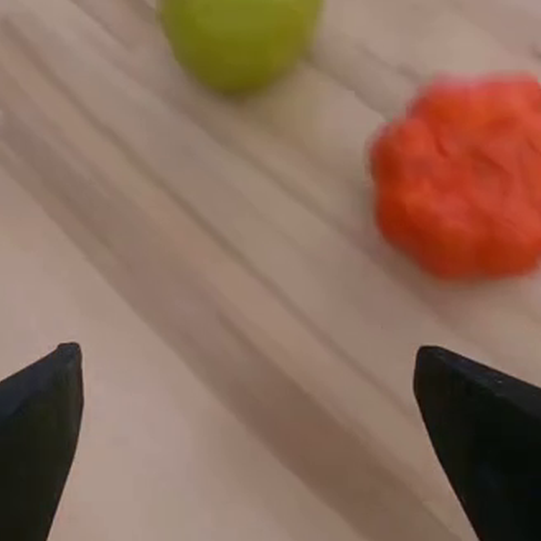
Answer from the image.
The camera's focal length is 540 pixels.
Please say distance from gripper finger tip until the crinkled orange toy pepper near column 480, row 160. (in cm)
11.9 centimeters.

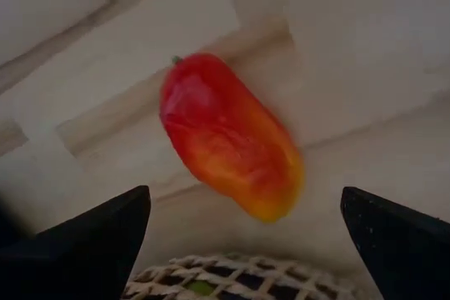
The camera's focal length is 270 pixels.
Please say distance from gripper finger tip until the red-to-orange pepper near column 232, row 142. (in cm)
4.8 centimeters.

